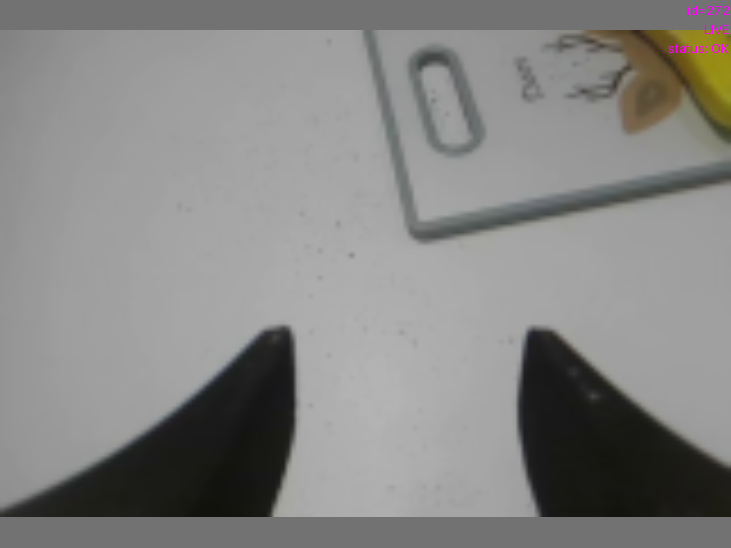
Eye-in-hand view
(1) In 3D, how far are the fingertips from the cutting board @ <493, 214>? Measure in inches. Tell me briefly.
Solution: approx 10.7 inches
